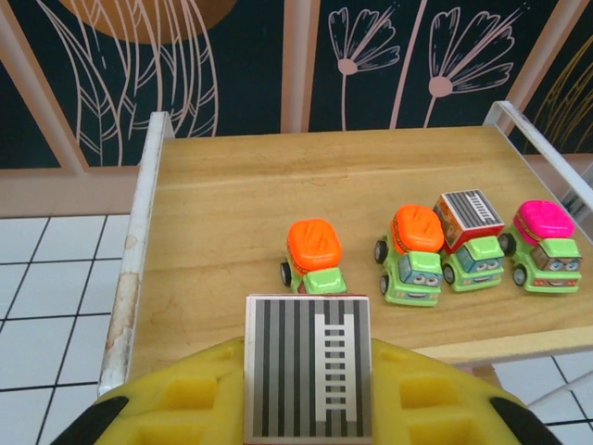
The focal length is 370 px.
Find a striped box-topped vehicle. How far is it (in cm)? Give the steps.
Location: (471, 236)
Opposite edges: (465, 190), (478, 288)
Apparent size = sqrt((478 - 465)^2 + (288 - 190)^2) = 99 px
Real size ≈ 5.7 cm
Depth = focal length * real size / apparent size = 370 * 5.7 / 99 = 21.3 cm
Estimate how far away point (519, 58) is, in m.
0.520
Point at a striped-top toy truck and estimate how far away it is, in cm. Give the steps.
Location: (309, 362)
Opposite edges: (244, 369), (371, 369)
Apparent size = 371 - 244 = 127 px
Real size ≈ 2.6 cm
Depth = focal length * real size / apparent size = 370 * 2.6 / 127 = 7.6 cm
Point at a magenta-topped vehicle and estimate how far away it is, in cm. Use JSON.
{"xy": [544, 243], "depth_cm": 20.4}
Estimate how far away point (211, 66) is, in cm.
48.1
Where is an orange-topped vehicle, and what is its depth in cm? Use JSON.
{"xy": [312, 255], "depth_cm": 18.2}
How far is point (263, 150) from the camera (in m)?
0.287
